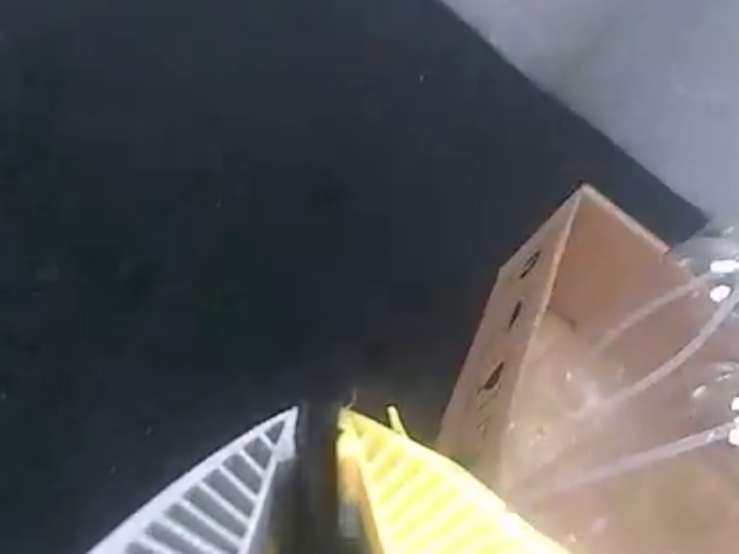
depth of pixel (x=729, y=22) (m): 0.447
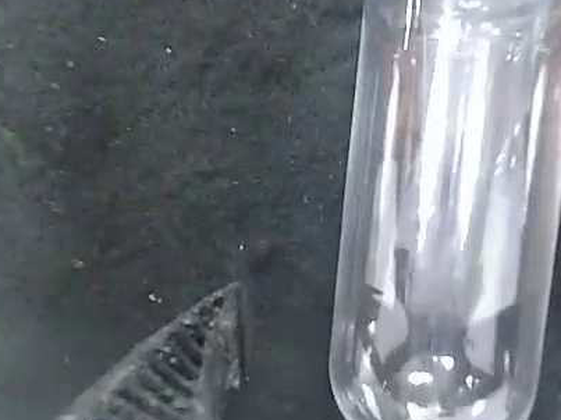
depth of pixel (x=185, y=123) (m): 0.154
